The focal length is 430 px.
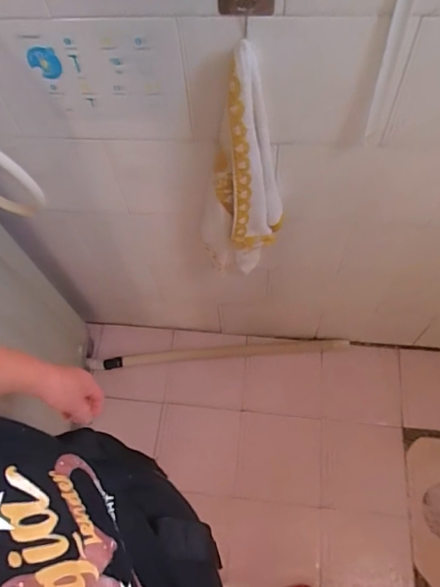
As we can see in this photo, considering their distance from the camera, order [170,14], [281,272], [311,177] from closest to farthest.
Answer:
[170,14] < [311,177] < [281,272]

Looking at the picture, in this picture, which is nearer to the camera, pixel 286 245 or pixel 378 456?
pixel 286 245

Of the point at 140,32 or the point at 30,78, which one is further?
the point at 30,78

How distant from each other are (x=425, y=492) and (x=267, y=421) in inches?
18.81

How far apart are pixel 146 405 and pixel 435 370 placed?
90.5 cm

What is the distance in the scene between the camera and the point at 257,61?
1.966 feet

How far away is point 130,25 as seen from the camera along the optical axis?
0.571m

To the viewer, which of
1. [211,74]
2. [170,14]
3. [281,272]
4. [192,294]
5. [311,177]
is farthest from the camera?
[192,294]

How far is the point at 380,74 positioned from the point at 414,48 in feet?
0.164

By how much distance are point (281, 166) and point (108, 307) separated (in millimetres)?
822

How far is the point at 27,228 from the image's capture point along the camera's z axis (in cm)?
104.3

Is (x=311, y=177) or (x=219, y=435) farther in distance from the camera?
(x=219, y=435)

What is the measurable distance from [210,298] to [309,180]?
562 mm

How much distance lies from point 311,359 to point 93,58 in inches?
40.01

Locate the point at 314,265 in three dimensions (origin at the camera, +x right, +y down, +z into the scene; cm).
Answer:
(22.3, -6.7, 102.0)

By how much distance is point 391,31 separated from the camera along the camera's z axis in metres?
0.546

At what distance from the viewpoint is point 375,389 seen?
133.4 cm

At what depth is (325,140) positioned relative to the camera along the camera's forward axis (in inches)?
27.65

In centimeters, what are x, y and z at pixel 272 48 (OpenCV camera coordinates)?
(7.1, -33.4, 59.4)

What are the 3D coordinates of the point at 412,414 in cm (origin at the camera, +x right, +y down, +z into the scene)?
(58.2, 36.7, 131.6)

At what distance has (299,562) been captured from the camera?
1.135m

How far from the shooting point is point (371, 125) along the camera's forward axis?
0.657m

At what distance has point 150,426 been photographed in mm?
1301
